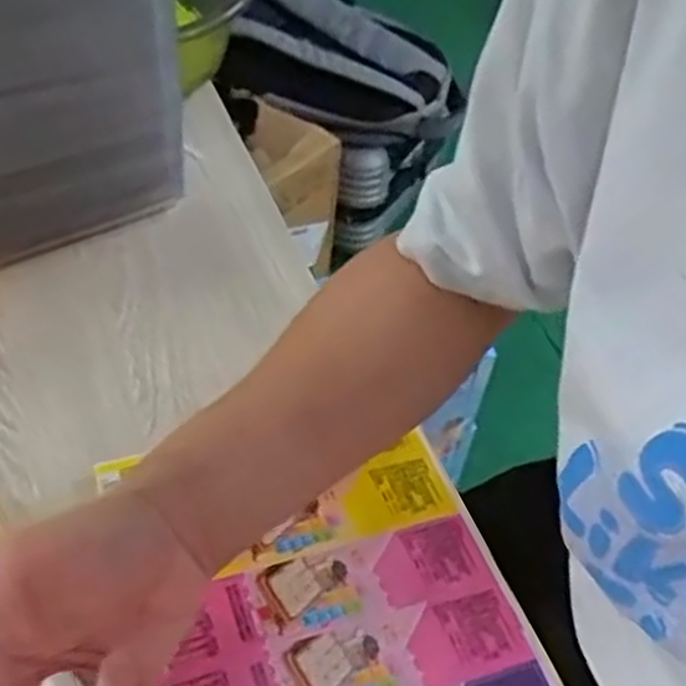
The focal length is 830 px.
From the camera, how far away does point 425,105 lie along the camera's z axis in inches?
57.09

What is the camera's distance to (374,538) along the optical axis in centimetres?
40.4

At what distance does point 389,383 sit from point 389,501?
0.079m

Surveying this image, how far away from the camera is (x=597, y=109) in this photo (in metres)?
0.275

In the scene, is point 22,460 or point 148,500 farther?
point 22,460

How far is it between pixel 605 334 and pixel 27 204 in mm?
375

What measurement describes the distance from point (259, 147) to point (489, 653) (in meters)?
1.028

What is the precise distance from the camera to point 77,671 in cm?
29.9

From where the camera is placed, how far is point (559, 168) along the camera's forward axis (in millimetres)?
292

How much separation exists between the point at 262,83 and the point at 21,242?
88.9 centimetres

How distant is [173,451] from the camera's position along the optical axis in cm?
32.2

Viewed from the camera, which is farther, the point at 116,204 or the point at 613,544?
the point at 116,204

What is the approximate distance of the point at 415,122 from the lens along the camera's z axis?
1.451m

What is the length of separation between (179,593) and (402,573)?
0.125 meters

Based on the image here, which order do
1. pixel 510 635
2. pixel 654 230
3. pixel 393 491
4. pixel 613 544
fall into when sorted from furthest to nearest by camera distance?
pixel 393 491, pixel 510 635, pixel 613 544, pixel 654 230

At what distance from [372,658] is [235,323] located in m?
0.238

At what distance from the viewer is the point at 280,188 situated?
1.191m

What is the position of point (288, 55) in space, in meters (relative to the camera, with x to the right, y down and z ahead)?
(-0.092, -0.475, 1.413)

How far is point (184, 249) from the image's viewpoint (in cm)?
57.1

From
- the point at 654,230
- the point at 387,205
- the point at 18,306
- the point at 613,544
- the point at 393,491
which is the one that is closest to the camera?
the point at 654,230

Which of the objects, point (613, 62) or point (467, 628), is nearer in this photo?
point (613, 62)

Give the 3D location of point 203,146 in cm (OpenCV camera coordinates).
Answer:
(-10.5, -14.6, 62.7)

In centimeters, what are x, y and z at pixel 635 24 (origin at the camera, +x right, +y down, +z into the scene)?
(8.6, -9.3, 25.6)
